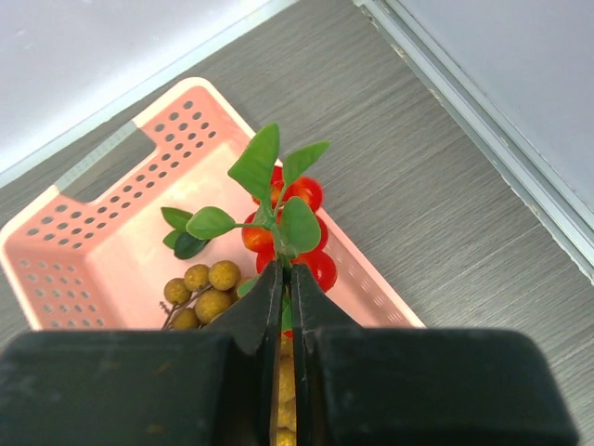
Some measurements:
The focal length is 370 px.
Straight-line distance, the tan-brown berries near <209, 288> to the pink basket near <93, 251>: 0.152 metres.
The straight-line distance between point <538, 249> and point <405, 87> is 0.184 metres.
Depth-wise, of the tan-brown berries near <209, 288> and the pink basket near <93, 251>, the nearer is the tan-brown berries.
The estimated depth of point <574, 78> from the camera is 0.267 metres.
